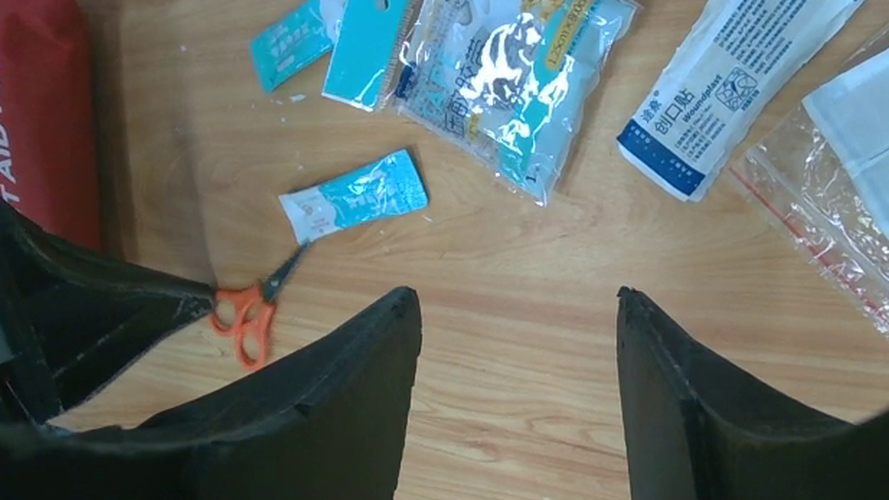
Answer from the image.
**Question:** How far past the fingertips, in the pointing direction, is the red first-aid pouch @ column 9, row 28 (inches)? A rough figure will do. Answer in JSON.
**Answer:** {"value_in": 6}

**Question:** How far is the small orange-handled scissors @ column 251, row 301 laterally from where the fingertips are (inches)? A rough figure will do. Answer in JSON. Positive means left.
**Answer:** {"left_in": 5}

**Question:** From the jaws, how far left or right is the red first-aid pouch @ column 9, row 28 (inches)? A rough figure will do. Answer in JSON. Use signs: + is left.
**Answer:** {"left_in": 9}

